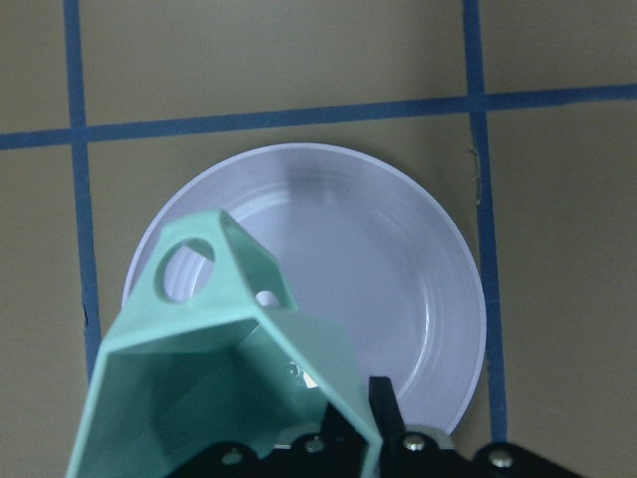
I'm trying to tell which is farther from the camera, the point at (x=51, y=130) or the point at (x=234, y=282). Reply in plain English. Answer: In this photo, of the point at (x=51, y=130) and the point at (x=234, y=282), the more distant one is the point at (x=51, y=130).
Does the camera see the point at (x=186, y=395) from a shorter distance than the point at (x=390, y=16)? Return a boolean. Answer: true
Give me the range from the camera to the point at (x=607, y=146). Give it in cm. No need to be exact. Reply in plain English. Answer: From the lens, the point at (x=607, y=146) is about 27 cm away.
I want to know how far the point at (x=234, y=282) is from the point at (x=390, y=16). Give it in cm. No need to be exact. Reply in plain English. Answer: The vector from the point at (x=234, y=282) to the point at (x=390, y=16) has a length of 21 cm.
Between the point at (x=406, y=332) and the point at (x=220, y=406), which is nearer the lens? Reply in plain English. Answer: Between the point at (x=406, y=332) and the point at (x=220, y=406), the nearer to the camera turns out to be the point at (x=220, y=406).
